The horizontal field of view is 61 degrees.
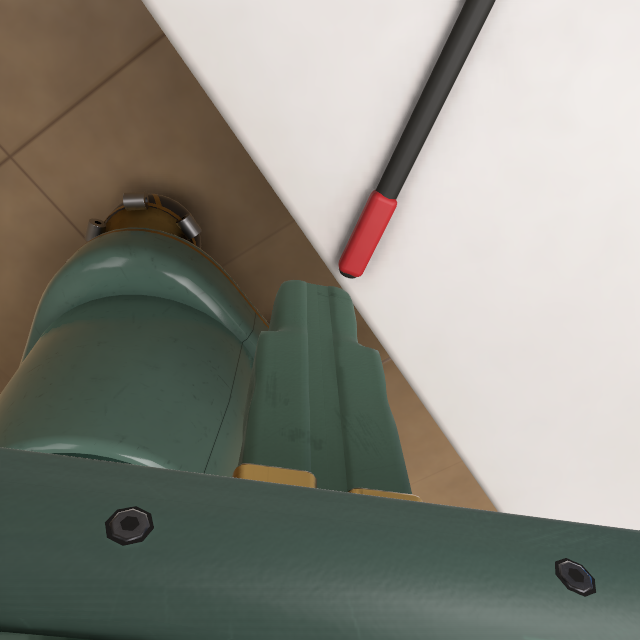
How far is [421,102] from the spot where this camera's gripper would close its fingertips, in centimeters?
11.1

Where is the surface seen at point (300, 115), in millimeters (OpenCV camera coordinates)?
(-8, -83, 220)

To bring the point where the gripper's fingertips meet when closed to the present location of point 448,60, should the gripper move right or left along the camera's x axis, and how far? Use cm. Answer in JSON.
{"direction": "right", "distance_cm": 5.1}

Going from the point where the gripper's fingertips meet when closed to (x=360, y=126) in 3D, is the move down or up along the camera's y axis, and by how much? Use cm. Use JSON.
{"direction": "up", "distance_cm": 7.8}

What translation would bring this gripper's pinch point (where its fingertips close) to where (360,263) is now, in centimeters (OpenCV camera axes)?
(2.1, -2.4, 9.0)

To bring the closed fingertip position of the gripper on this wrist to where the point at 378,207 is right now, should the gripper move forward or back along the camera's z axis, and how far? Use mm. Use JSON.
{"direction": "forward", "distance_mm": 78}

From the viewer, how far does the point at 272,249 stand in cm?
101.9

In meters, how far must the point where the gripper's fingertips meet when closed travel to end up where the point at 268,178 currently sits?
0.102

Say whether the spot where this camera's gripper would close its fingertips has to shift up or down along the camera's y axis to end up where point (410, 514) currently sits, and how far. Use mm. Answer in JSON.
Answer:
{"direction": "down", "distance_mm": 25}

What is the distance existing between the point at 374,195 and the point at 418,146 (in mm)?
26

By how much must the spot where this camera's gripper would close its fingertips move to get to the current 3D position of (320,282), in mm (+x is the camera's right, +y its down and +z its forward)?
(4, -71, 904)

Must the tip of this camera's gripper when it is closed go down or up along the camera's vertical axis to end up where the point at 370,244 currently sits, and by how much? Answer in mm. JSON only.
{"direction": "up", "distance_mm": 32}

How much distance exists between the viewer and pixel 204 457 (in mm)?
615

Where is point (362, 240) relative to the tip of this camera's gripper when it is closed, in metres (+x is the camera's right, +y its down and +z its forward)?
(0.022, -0.033, 0.085)

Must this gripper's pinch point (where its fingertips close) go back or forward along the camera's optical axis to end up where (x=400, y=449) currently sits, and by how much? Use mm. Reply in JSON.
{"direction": "back", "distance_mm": 57}

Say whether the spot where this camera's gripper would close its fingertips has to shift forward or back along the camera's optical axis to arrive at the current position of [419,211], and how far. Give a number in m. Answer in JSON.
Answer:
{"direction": "forward", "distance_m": 0.089}

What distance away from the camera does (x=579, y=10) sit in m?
0.204

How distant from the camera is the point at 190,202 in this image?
97.0cm

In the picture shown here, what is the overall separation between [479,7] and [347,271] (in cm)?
11.3
